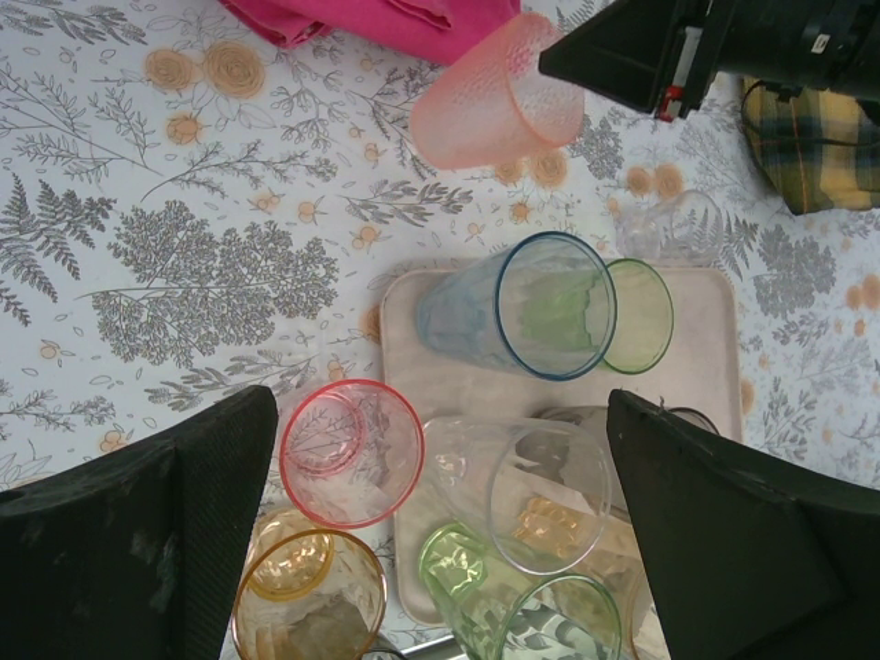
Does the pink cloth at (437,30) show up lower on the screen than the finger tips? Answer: no
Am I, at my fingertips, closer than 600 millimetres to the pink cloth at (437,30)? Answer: yes
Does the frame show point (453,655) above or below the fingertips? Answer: below
